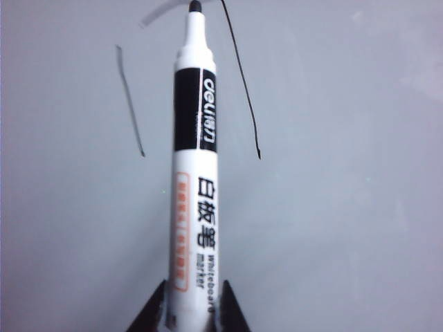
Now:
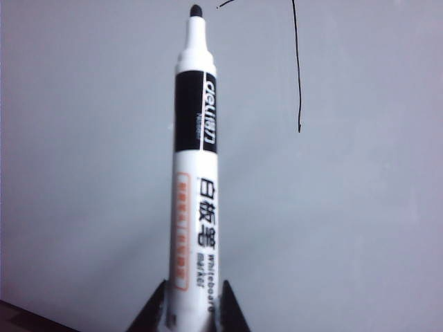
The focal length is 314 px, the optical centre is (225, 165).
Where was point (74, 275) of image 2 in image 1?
out of view
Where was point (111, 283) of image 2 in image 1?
out of view
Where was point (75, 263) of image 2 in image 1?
out of view
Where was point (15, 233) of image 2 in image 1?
out of view
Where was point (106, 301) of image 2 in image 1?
out of view
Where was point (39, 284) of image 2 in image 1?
out of view
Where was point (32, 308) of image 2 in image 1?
out of view
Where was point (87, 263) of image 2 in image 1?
out of view
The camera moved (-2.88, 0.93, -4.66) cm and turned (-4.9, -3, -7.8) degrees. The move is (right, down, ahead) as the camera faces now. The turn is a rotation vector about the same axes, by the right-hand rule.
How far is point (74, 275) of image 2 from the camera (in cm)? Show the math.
Same point in image 1: out of view, so can't triangulate
Depth ≈ 63.3 cm
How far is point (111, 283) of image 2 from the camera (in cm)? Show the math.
Same point in image 1: out of view, so can't triangulate
Depth ≈ 59.7 cm
